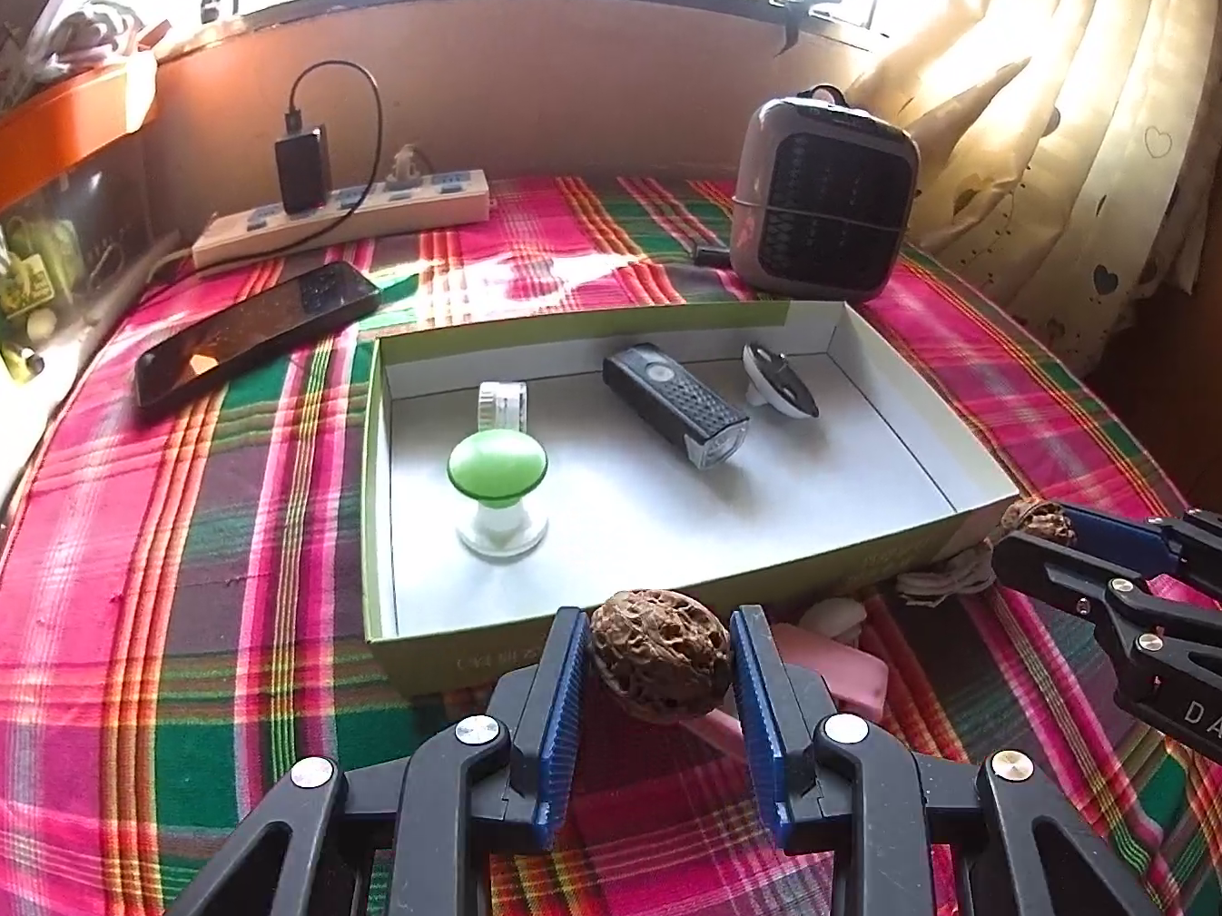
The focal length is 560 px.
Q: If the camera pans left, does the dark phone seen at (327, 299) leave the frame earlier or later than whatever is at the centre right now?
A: Later
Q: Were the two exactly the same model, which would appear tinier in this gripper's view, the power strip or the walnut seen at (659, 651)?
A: The power strip
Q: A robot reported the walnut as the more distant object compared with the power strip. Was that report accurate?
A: No
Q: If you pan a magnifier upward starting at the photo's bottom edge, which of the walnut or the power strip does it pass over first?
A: The walnut
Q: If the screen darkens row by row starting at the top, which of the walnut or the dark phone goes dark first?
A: The dark phone
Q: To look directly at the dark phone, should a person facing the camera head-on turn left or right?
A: Right
